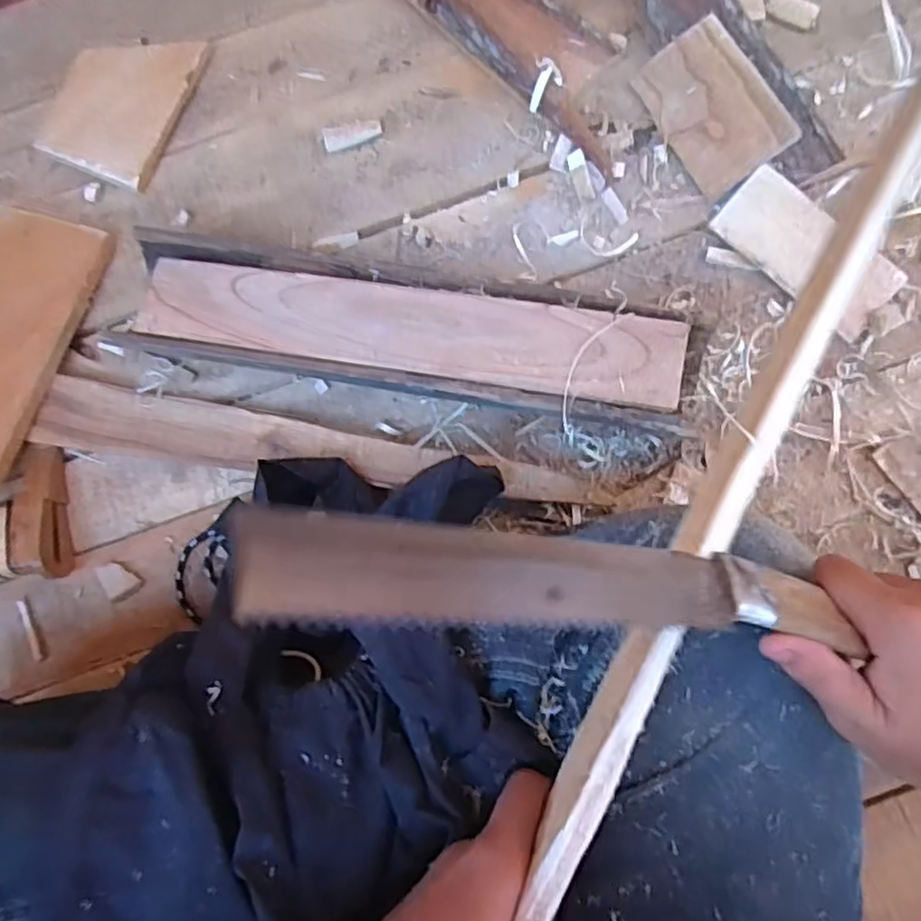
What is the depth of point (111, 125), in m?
0.545
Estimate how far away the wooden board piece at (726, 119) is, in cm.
52.0
